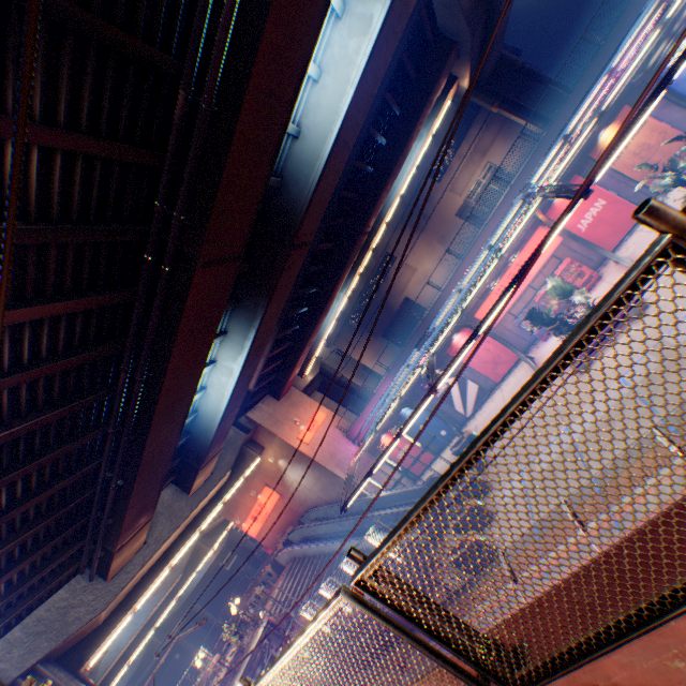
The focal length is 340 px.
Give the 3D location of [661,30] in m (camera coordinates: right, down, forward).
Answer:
(8.94, -8.76, 9.62)

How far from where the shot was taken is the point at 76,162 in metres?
6.53

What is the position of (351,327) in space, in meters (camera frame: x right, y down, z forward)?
(1.16, -2.24, 49.41)

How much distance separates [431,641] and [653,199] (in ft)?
65.8

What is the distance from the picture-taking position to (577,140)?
35.9 ft

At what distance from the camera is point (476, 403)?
2569 cm

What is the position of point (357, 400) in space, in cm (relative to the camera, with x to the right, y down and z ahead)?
(167, 660, 3950)

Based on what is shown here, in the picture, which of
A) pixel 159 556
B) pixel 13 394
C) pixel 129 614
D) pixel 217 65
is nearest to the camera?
pixel 217 65

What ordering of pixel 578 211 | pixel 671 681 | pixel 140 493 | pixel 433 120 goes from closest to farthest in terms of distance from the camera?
pixel 671 681 < pixel 140 493 < pixel 578 211 < pixel 433 120

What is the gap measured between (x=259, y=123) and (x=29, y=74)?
7650mm

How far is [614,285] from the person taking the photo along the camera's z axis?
126 centimetres

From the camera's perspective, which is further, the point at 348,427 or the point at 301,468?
the point at 348,427

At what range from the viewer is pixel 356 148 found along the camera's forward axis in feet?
61.4

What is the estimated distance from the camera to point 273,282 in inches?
561

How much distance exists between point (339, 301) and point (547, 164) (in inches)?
774

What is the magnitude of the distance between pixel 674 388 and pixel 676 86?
16517mm

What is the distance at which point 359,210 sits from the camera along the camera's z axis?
23047 mm

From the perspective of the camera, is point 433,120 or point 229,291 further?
point 433,120

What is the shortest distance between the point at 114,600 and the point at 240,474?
10.1 m

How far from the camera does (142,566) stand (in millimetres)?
16766

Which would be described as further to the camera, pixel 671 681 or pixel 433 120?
pixel 433 120

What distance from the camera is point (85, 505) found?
13.4m

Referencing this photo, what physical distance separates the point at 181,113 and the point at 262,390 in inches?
967
